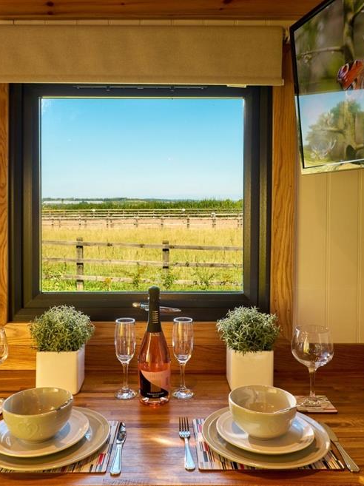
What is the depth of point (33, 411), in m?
0.960
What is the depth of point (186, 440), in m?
1.058
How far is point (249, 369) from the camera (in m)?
1.333
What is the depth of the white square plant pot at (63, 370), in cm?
132.5
